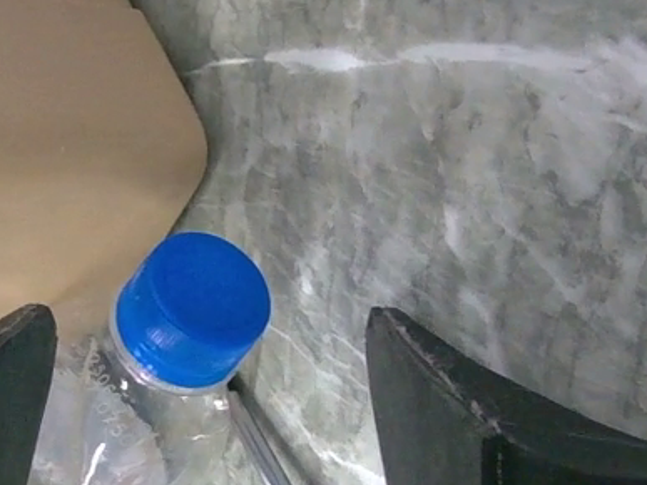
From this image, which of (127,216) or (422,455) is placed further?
(127,216)

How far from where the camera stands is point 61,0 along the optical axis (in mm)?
175

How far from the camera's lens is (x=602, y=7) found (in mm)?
120

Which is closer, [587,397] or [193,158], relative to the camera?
[587,397]

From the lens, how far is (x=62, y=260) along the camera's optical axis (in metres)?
0.18

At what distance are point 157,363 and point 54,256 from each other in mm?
49

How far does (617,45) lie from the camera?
0.389 feet

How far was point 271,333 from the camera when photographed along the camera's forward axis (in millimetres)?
187

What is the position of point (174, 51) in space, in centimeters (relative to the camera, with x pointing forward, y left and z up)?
(21.0, 4.4, 5.7)

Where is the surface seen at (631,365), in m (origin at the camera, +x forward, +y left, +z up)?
(0.120, -0.048, -0.019)

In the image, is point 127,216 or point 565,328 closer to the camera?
point 565,328

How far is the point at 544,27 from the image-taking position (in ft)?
0.42

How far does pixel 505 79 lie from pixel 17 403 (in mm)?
102

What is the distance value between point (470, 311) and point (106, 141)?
8.7 cm

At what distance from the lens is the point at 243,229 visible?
193 millimetres

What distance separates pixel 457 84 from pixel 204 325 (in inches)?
2.68

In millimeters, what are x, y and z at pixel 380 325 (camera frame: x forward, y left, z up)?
(137, -10, -15)

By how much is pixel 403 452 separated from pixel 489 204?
0.158ft

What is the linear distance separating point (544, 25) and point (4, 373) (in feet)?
0.35

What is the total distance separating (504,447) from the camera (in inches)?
3.06

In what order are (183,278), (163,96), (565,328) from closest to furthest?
(565,328)
(183,278)
(163,96)

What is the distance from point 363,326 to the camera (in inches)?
6.40

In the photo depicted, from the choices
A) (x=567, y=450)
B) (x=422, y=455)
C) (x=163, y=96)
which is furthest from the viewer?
(x=163, y=96)
